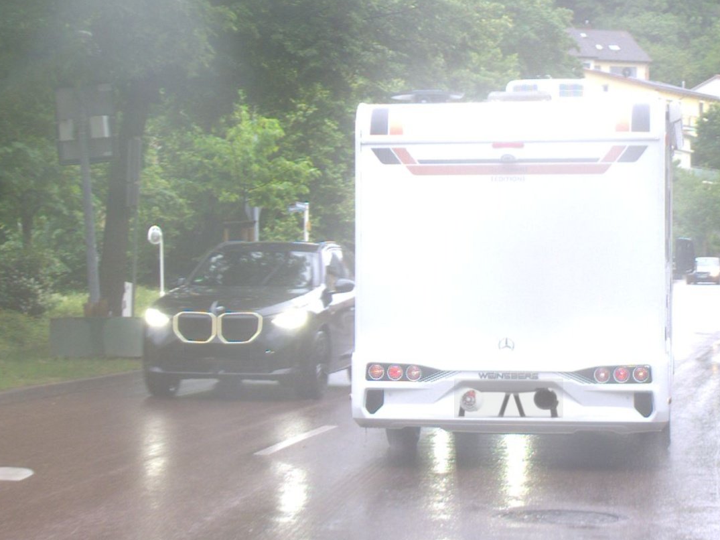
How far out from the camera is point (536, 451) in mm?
15692

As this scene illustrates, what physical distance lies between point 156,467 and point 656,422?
359 cm

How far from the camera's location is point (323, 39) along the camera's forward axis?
31.9m

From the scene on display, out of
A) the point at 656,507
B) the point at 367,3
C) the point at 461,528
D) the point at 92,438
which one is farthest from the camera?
the point at 367,3

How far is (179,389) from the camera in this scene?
24346 millimetres

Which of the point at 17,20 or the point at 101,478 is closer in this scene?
the point at 101,478

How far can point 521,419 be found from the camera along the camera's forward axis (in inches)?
621

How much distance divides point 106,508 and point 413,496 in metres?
2.68

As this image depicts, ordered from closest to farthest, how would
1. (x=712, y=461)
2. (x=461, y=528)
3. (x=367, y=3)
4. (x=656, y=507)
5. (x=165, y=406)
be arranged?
(x=461, y=528), (x=656, y=507), (x=712, y=461), (x=165, y=406), (x=367, y=3)

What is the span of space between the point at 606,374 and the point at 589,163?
56.6 inches

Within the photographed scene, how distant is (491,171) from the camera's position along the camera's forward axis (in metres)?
15.9

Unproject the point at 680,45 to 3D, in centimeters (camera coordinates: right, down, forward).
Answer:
(218, -151, 1571)

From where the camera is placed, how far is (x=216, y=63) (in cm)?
2802

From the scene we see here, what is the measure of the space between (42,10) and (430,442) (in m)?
9.84

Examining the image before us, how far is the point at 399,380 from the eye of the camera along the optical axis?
52.4 ft

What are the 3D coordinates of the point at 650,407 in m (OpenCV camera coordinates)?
(1.97, 0.92, 15.72)

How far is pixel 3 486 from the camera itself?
48.7 feet

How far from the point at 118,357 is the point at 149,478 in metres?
12.4

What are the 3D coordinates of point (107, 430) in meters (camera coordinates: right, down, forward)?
(-2.16, 1.36, 19.60)

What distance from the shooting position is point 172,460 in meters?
16.9

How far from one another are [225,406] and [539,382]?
769 centimetres
